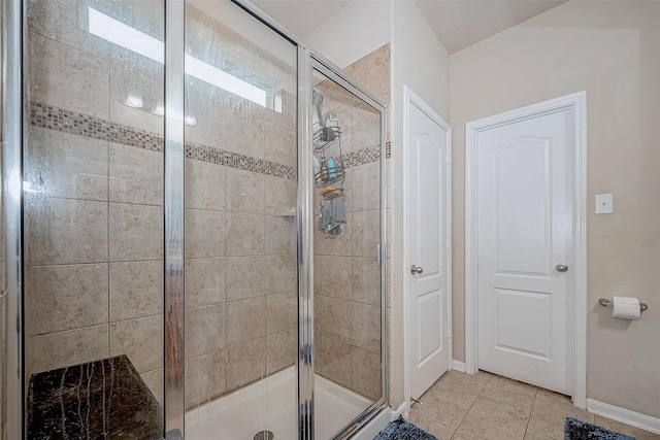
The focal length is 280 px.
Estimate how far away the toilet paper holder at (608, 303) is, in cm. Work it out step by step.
Opposite edges: (598, 300), (647, 308)
Physical size ≈ 32.0 cm
Size in pixels = √((647 - 598)² + (308 - 300)²) = 50 px
Distance from the camera = focal length · physical size / size in pixels = 280 · 32.0 / 50 = 179.2 cm
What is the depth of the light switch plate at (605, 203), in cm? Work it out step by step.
Opposite edges: (604, 193), (604, 214)
Physical size ≈ 13.0 cm
Size in pixels = 214 - 193 = 21 px
Distance from the camera = focal length · physical size / size in pixels = 280 · 13.0 / 21 = 173.3 cm
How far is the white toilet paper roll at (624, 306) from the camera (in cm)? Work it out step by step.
Opposite edges: (612, 308), (641, 308)
Physical size ≈ 17.1 cm
Size in pixels = 641 - 612 = 29 px
Distance from the camera = focal length · physical size / size in pixels = 280 · 17.1 / 29 = 165.1 cm
